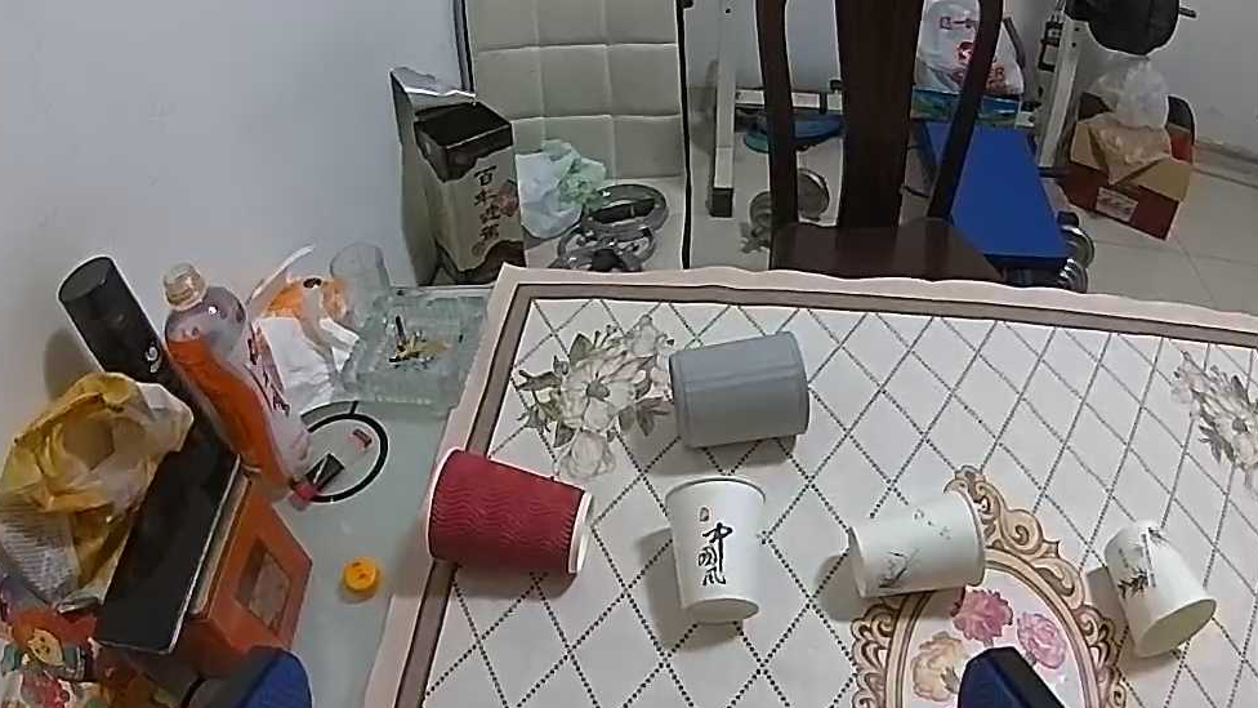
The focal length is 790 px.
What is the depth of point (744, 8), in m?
2.079
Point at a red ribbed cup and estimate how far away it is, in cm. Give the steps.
Pixel: (496, 515)
Opposite edges: (431, 501), (587, 530)
Size in the image = sqrt((587 - 431)**2 + (530 - 501)**2) = 159 px
Actual size ~ 11.4 cm
Depth = focal length * actual size / size in the image = 790 * 11.4 / 159 = 56.6 cm
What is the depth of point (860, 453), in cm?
65.4
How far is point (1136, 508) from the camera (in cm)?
59.0
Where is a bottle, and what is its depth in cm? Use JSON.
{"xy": [210, 334], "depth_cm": 53.9}
